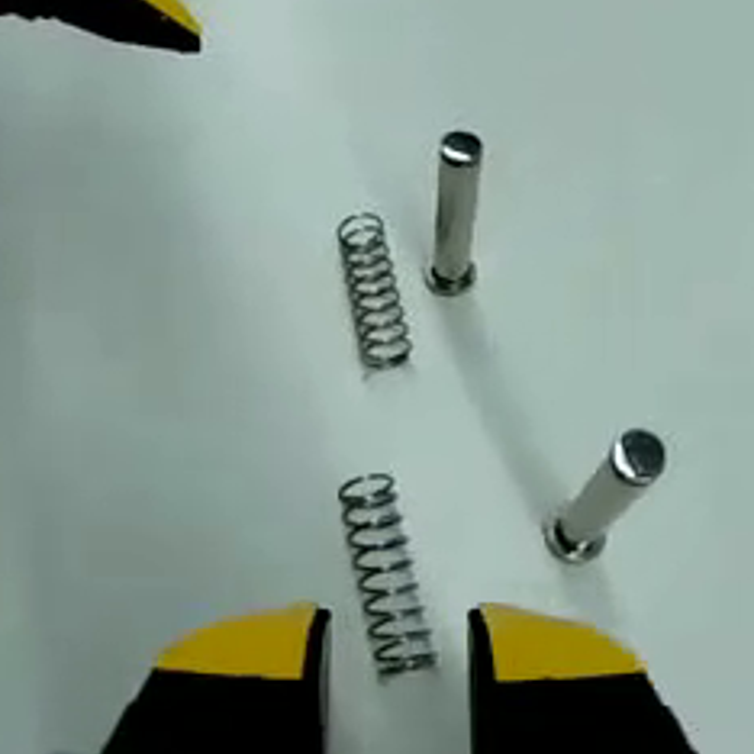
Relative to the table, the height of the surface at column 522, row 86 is 0.0 cm.
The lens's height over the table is 17.9 cm.
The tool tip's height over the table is 4.1 cm.
